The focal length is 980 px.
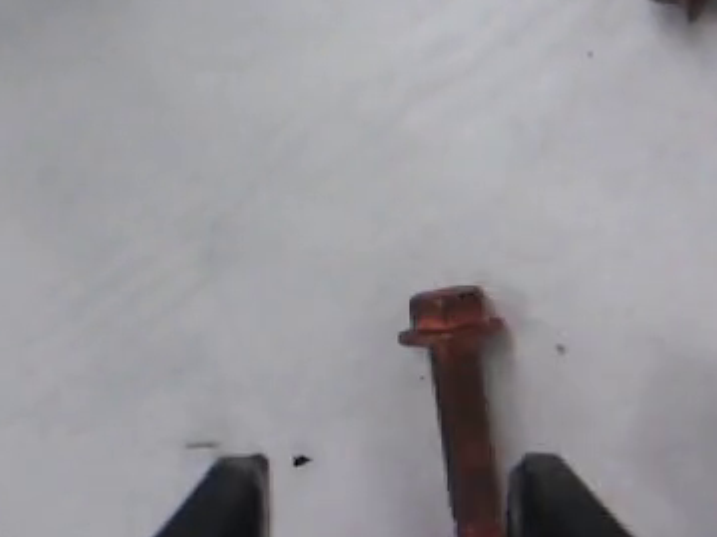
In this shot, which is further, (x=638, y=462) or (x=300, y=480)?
(x=300, y=480)

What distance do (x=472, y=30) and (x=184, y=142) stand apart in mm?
67

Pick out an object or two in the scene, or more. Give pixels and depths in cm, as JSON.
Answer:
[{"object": "rusty bolt", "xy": [462, 442], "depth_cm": 18.2}]

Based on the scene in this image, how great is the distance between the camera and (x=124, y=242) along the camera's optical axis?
21.8cm

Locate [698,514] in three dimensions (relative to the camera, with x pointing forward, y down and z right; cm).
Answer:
(17.3, 4.3, 6.0)

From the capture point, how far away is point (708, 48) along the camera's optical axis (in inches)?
6.56

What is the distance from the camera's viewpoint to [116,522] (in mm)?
222

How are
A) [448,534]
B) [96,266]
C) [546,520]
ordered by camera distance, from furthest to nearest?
[96,266]
[448,534]
[546,520]

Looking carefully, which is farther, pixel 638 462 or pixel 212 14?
pixel 212 14

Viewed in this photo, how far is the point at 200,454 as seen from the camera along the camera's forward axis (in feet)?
0.699

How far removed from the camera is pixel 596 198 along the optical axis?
0.176 m

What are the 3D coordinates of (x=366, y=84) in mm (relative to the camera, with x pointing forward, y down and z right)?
(192, -36, 2)

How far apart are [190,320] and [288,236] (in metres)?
0.030

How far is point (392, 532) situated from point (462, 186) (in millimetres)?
70

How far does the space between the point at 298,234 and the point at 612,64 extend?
7.0 cm

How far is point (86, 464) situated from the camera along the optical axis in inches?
8.86

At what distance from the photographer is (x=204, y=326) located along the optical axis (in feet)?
0.691

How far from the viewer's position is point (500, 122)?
182 mm
